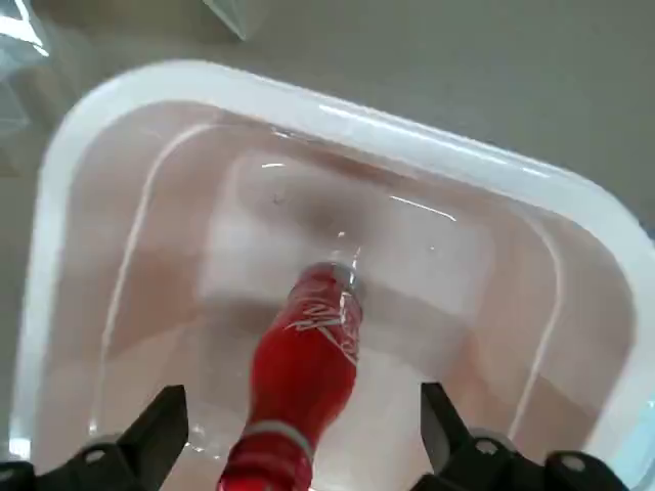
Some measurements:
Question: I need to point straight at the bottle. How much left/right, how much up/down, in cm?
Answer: Left 0.2 centimetres / up 0.0 centimetres

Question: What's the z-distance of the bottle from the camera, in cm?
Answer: About 16.7 centimetres

